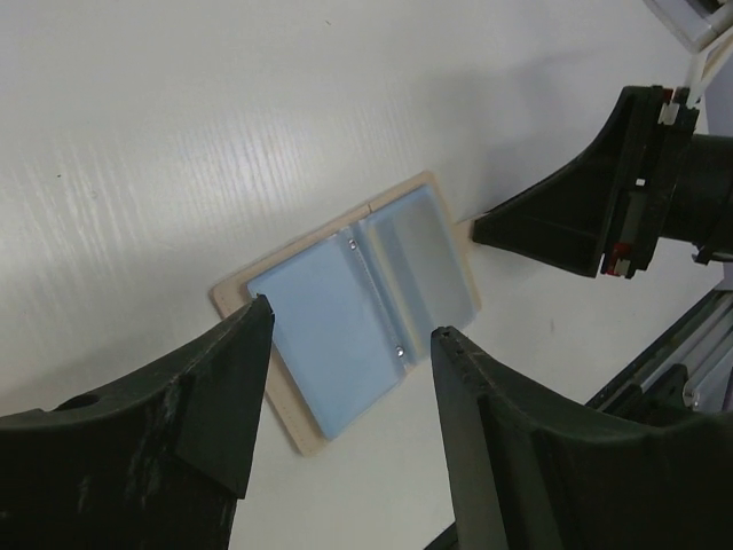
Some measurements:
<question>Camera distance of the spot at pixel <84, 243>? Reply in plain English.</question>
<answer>Somewhere near 18.2cm.</answer>
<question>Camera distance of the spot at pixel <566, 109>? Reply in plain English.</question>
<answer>Somewhere near 37.8cm.</answer>
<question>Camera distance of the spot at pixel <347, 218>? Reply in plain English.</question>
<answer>Somewhere near 25.4cm.</answer>
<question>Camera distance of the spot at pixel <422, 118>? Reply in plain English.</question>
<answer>Somewhere near 28.6cm.</answer>
